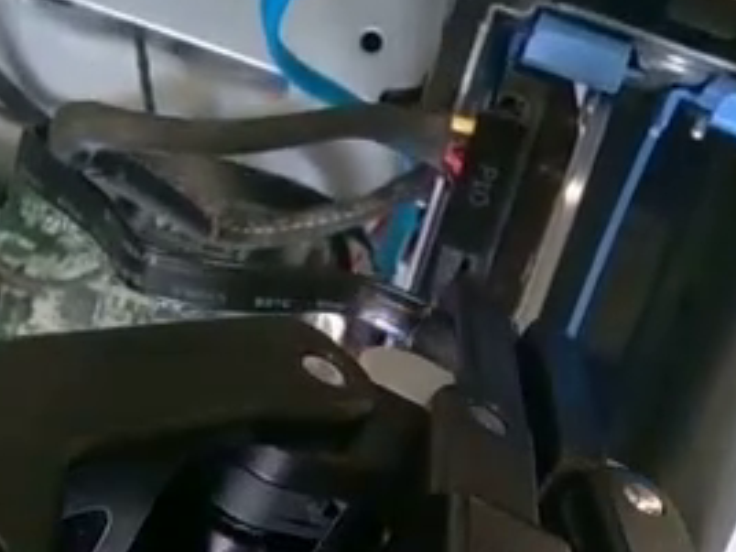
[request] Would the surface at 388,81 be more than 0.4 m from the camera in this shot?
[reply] No
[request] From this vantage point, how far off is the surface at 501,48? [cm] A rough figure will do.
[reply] 18 cm
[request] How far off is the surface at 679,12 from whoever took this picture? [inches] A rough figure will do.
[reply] 7 in
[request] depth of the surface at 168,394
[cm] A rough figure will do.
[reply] 10 cm
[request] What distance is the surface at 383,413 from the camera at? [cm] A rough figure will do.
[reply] 12 cm
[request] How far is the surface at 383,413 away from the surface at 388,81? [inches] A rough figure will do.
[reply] 5 in
